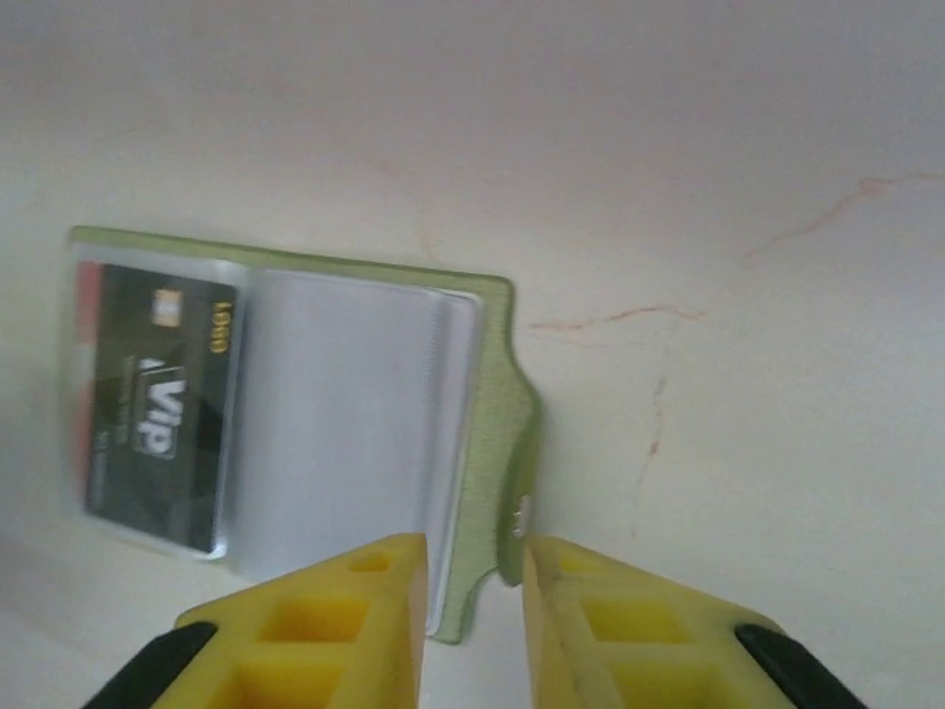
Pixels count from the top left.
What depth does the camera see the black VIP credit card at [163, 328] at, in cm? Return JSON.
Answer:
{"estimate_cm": 18.3}
